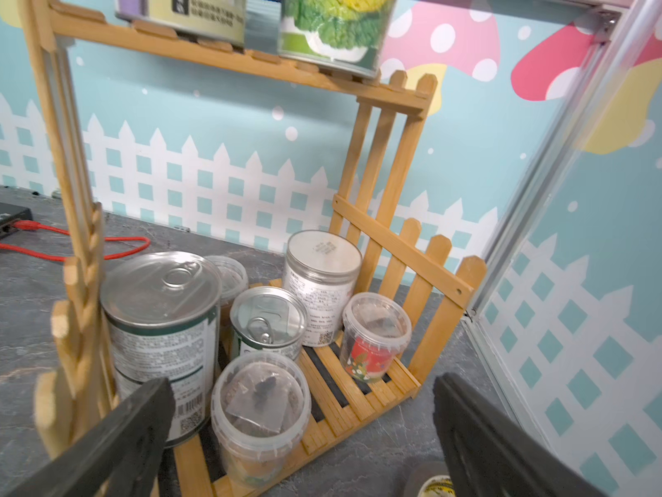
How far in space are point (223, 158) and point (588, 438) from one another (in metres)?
0.610

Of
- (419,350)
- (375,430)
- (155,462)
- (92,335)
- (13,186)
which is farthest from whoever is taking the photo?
(13,186)

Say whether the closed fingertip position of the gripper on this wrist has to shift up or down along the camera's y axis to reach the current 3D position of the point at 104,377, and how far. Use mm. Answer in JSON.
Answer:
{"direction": "down", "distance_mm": 29}

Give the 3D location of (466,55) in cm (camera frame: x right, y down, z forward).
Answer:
(19.6, -26.4, 42.2)

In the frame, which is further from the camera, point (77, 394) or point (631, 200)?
point (631, 200)

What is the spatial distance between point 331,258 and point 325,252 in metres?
0.011

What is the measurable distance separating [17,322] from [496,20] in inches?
27.34

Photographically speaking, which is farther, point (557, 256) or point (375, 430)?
point (557, 256)

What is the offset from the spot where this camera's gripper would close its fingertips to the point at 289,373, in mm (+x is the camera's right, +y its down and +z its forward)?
(-24, 43, 123)

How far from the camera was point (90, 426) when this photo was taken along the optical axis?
0.399 ft

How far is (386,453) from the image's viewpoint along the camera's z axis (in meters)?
0.277

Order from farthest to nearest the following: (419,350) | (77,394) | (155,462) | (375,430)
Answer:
1. (419,350)
2. (375,430)
3. (77,394)
4. (155,462)

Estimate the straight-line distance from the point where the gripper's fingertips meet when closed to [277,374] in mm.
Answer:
134

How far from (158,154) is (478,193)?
1.912 ft

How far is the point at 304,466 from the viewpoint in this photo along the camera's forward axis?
248 millimetres

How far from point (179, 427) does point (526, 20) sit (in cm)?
60.1

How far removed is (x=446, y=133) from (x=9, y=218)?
2.272 ft

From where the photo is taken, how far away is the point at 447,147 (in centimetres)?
47.9

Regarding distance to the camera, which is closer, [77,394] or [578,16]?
[77,394]

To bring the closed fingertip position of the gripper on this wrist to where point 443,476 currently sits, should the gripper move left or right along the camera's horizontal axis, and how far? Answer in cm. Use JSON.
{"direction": "right", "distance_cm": 10.5}

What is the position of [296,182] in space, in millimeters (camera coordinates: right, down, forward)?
(-67, -116, 509)

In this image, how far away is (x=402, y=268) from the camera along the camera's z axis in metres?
0.333

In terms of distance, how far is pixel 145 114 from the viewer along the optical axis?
1.497 feet

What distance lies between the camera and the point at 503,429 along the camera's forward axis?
0.074 meters

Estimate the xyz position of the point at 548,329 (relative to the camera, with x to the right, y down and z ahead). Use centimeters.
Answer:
(29.1, 10.1, 41.3)

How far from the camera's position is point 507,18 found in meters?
0.403

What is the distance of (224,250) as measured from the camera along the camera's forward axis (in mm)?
485
